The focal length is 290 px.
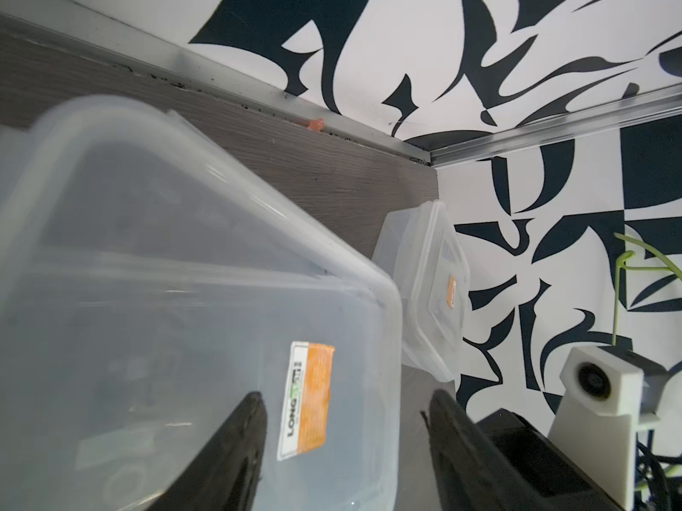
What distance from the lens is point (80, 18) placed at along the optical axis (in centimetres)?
16.1

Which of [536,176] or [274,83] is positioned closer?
[274,83]

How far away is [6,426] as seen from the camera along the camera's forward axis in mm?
130

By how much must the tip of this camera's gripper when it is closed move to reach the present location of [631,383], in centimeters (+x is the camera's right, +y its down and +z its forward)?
(16.0, 1.9, 6.3)

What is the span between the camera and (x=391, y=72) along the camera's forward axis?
0.300m

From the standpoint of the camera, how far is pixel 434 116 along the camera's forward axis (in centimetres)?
43.3

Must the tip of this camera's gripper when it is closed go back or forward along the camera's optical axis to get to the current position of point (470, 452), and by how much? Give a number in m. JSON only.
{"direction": "back", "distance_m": 0.028}

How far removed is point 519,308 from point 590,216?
0.664ft

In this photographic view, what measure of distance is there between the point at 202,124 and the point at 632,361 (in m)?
0.310

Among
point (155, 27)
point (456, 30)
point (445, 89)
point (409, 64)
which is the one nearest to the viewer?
point (155, 27)

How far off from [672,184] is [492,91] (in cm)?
33.8

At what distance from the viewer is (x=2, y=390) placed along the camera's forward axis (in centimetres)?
12.9

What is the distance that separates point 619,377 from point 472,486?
0.157 meters

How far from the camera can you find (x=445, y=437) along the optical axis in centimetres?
8.3

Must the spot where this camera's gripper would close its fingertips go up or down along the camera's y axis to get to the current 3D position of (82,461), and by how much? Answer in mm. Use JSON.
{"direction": "down", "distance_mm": 51}

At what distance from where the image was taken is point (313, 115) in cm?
32.5

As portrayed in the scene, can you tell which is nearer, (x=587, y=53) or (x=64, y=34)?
(x=64, y=34)

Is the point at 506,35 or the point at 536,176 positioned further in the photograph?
the point at 536,176

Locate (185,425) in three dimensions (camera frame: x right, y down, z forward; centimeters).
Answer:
(-10.1, 10.3, 19.0)

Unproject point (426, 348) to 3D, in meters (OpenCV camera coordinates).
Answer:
(0.095, 0.096, 0.321)

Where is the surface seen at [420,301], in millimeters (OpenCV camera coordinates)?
(85, 45, 307)

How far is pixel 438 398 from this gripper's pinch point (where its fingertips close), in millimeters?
31

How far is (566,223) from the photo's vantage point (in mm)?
528

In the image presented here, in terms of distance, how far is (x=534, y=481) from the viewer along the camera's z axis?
0.630 feet

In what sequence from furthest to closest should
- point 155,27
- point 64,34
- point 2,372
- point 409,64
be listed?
point 409,64 → point 155,27 → point 64,34 → point 2,372

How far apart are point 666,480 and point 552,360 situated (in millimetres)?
418

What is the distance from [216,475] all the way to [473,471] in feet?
0.187
